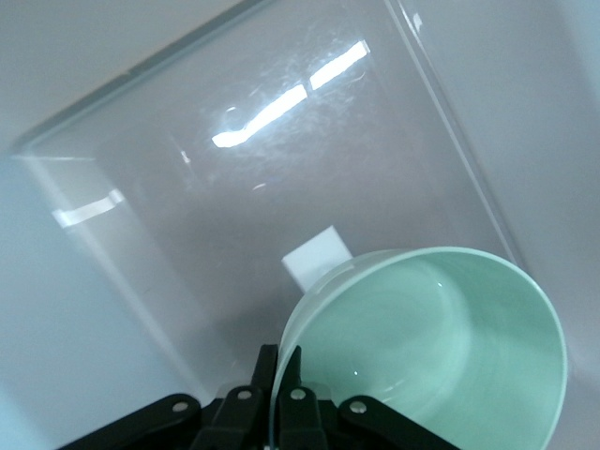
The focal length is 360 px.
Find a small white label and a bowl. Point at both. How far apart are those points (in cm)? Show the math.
Small white label: pixel (314, 253), depth ~ 21.2 cm
Bowl: pixel (441, 348), depth ~ 18.5 cm
Offset in the image plane ~ 7.9 cm
Depth offset = 21.2 - 18.5 = 2.7 cm
Straight-line distance = sqrt(offset in the image plane**2 + depth offset**2) = sqrt(7.9**2 + 2.7**2) = 8.3 cm
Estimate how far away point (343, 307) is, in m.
0.18
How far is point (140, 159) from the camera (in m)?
0.20
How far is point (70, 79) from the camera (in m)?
0.19
